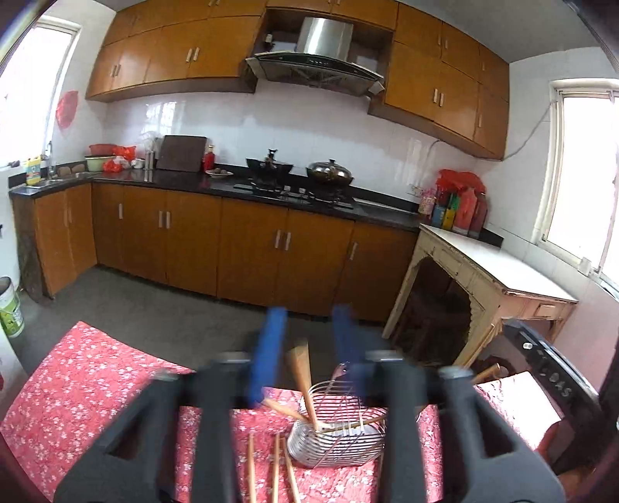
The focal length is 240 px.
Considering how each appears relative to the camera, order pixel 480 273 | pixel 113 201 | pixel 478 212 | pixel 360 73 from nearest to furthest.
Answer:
pixel 480 273, pixel 360 73, pixel 113 201, pixel 478 212

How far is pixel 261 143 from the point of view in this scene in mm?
1679

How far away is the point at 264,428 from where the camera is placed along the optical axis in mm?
288

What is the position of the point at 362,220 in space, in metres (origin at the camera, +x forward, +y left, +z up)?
(1.326, -0.305, 0.175)

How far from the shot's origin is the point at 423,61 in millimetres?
1106

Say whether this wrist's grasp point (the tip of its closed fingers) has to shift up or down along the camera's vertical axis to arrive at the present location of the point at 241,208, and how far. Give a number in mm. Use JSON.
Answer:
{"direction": "up", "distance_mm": 274}

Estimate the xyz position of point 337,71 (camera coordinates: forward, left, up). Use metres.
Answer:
(1.133, -0.175, 1.090)

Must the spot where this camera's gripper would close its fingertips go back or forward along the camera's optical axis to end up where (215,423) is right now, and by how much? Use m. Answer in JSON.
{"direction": "back", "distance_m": 0.082}

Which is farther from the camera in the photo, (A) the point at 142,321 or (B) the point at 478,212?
(B) the point at 478,212

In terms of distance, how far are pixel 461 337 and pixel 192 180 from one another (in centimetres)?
192.9

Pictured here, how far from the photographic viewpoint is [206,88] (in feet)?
4.547

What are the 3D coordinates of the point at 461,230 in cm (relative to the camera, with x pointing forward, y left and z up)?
(155.4, -116.7, 15.8)

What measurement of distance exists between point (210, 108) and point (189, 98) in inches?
9.78

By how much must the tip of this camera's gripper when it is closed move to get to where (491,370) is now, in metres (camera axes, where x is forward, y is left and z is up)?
(0.058, -0.209, -0.102)

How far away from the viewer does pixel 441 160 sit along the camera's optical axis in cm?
172.5

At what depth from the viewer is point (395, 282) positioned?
1480 millimetres

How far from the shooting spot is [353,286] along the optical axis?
148.5cm

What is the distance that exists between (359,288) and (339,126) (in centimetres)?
120.6

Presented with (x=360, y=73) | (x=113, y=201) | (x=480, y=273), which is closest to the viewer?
(x=480, y=273)

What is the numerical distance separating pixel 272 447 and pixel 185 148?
1966mm

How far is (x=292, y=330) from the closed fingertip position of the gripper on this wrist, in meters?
1.377

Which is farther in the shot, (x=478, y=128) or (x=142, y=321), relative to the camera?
(x=478, y=128)

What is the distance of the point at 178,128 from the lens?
1597 millimetres

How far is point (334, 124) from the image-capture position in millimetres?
1639

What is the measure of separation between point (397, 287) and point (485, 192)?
120.2 centimetres

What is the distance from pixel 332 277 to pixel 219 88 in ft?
5.279
